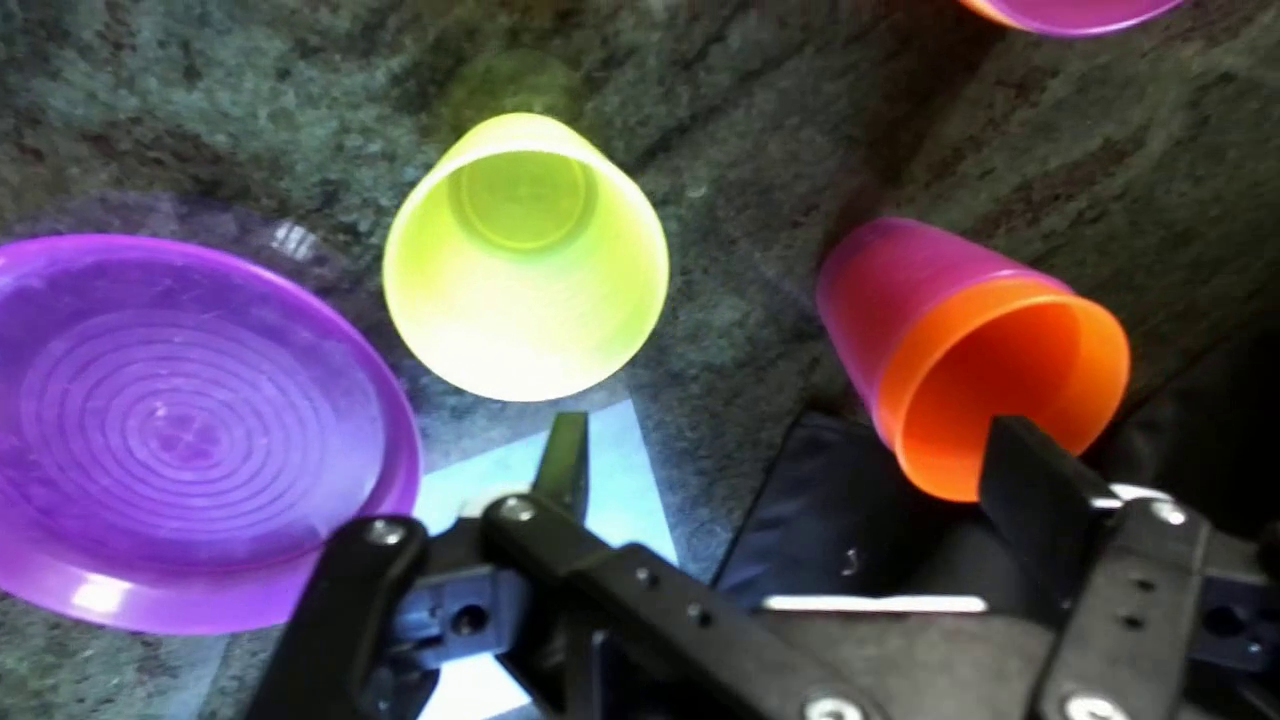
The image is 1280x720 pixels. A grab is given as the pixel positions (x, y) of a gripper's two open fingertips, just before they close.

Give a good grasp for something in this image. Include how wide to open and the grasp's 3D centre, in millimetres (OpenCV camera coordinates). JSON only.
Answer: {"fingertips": [[377, 260], [672, 233]], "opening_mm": 90, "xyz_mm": [-36, -36, 226]}

